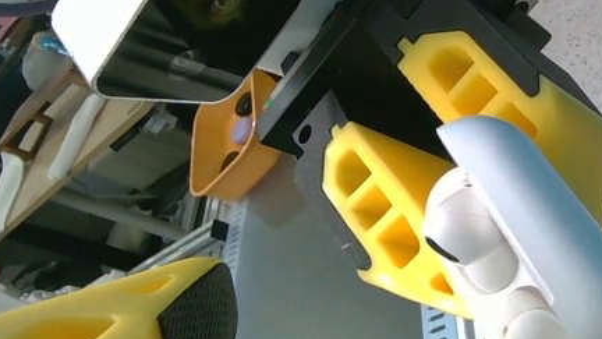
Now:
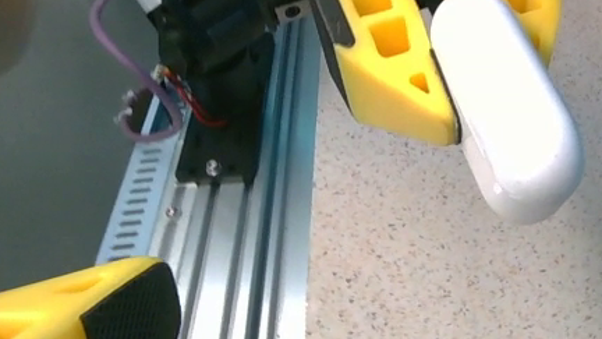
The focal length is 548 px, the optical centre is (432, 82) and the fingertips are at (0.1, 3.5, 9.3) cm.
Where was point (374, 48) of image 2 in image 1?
[388, 260]
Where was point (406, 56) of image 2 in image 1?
[419, 258]
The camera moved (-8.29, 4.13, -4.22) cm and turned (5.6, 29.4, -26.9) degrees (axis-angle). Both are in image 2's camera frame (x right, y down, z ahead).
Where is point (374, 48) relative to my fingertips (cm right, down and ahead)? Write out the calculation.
Match in image 1: (388, 260)
Lens distortion: small
Corrected for the turn = (388, 260) rotated by (-5.6, -29.4, 26.9) degrees = (-60, 244)
Shift in x = -60 - 374 = -434 px
Pixels from centre = -60 - 432 = -492 px
Depth = (focal length × move right - pixels from centre × move ahead) / shift = (548 × (-8.29) - (-492) × (-4.22)) / (-434) = (-4542.92 - 2076.24) / (-434) = -6619.16 / (-434) = 15.3 cm
Right of the camera = (x - centre x) × depth / focal length = (374 - 432) × 15.3 / 548 = -1.6 cm
Down from the camera = (y - centre y) × depth / focal length = (48 - 82) × 15.3 / 548 = -0.9 cm
Offset = (right, down, depth) - fingertips = (-1.6, -0.9, 15.3) - (0.1, 3.5, 9.3) = (-1.7, -4.4, 6.0) cm
Between the fingers? no
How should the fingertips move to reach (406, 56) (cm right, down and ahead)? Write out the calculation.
Match in image 1: (419, 258)
Lens distortion: small
Corrected for the turn = (419, 258) rotated by (-5.6, -29.4, 26.9) degrees = (-13, 254)
Shift in x = -13 - 406 = -419 px
Pixels from centre = -13 - 432 = -445 px
Depth = (focal length × move right - pixels from centre × move ahead) / shift = (548 × (-8.29) - (-445) × (-4.22)) / (-419) = (-4542.92 - 1877.9) / (-419) = -6420.82 / (-419) = 15.3 cm
Right of the camera = (x - centre x) × depth / focal length = (406 - 432) × 15.3 / 548 = -0.7 cm
Down from the camera = (y - centre y) × depth / focal length = (56 - 82) × 15.3 / 548 = -0.7 cm
Offset = (right, down, depth) - fingertips = (-0.7, -0.7, 15.3) - (0.1, 3.5, 9.3) = (-0.8, -4.2, 6.0) cm
Between the fingers? no
